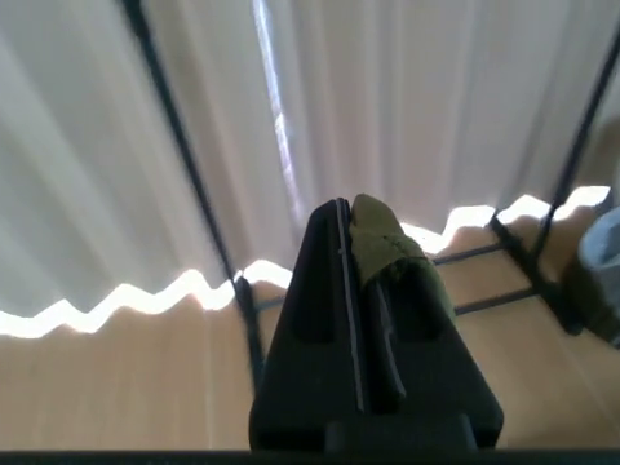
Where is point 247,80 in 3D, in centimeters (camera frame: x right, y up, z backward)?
(-12.0, 29.0, -80.1)

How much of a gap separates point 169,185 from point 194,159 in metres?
0.28

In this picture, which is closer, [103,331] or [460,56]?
[460,56]

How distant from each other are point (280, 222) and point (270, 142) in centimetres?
23.8

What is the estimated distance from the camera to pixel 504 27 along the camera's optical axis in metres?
0.83

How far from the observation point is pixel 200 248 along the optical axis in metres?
1.08

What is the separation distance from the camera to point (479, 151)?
3.469 feet

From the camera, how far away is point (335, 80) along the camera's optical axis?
0.85m

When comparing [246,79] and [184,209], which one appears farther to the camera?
[184,209]

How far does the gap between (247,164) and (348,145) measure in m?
0.23

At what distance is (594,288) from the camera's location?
90.7 centimetres

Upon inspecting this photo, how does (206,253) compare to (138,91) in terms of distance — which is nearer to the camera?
(138,91)

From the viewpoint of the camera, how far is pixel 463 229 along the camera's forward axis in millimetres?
1246

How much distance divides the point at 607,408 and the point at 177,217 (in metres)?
1.05

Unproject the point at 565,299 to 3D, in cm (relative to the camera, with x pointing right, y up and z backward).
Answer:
(62.9, -16.4, -102.3)

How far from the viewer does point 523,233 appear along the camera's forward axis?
119.9cm

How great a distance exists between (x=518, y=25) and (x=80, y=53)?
2.722ft

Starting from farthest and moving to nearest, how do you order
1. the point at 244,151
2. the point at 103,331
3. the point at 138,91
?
the point at 103,331 > the point at 244,151 > the point at 138,91

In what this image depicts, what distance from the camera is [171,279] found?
1188 mm

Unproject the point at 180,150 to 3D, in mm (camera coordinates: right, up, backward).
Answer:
(-206, 131, -669)

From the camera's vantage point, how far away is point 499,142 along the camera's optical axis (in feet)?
3.43

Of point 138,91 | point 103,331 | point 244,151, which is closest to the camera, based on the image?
point 138,91

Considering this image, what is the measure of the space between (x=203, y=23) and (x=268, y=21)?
0.386ft
